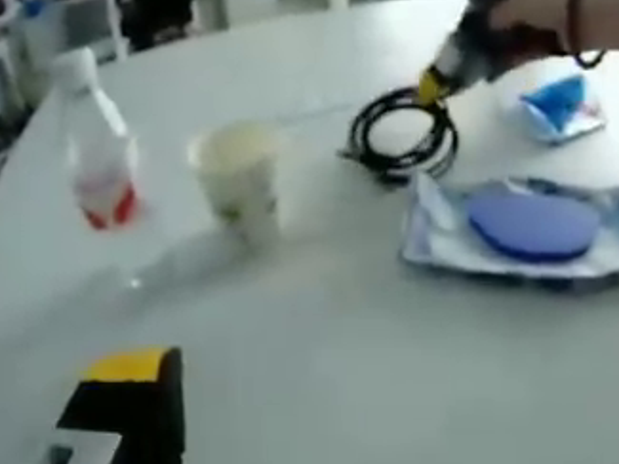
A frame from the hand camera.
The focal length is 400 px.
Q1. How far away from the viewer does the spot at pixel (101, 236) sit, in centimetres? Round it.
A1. Looking through the camera, the spot at pixel (101, 236) is about 35 cm away.

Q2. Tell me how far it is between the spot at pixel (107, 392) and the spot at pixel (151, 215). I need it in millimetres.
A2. The distance of the spot at pixel (107, 392) from the spot at pixel (151, 215) is about 304 mm.

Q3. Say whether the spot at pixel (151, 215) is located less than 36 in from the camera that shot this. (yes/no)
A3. yes

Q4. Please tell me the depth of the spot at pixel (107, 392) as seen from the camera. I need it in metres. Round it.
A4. The spot at pixel (107, 392) has a depth from the camera of 0.08 m.

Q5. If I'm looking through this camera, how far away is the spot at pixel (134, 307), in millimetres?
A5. The spot at pixel (134, 307) is at a depth of 283 mm.

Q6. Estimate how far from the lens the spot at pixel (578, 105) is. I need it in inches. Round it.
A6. The spot at pixel (578, 105) is at a depth of 16 in.

